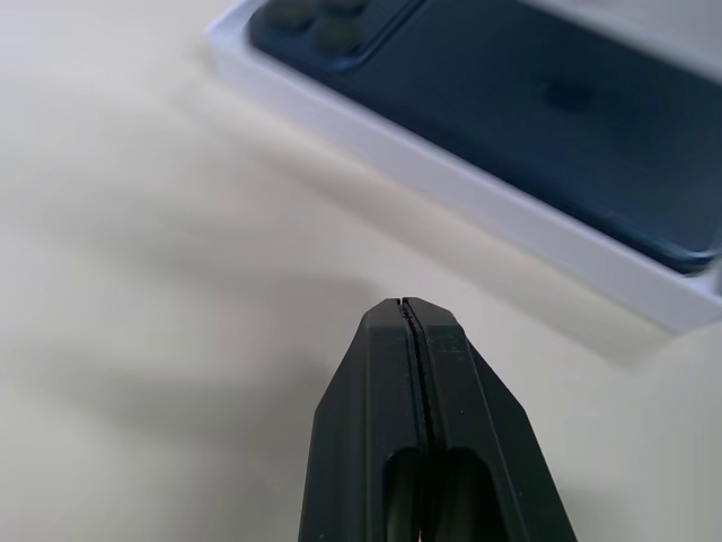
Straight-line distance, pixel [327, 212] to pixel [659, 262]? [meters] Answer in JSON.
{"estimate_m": 0.091}
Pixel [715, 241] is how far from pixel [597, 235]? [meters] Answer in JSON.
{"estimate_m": 0.030}
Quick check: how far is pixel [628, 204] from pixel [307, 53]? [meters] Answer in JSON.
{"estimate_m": 0.104}
